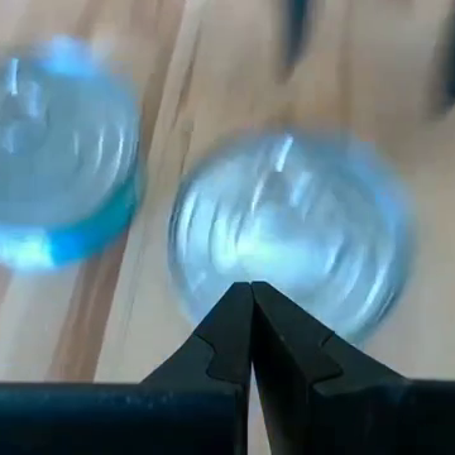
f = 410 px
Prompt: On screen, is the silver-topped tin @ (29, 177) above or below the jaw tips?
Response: Above.

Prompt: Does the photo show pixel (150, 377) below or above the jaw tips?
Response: Below.

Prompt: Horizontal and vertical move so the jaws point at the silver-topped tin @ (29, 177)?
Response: Left: 8.0 cm, up: 2.2 cm.

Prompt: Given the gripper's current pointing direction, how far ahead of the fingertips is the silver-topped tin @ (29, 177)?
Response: Around 5.3 cm.

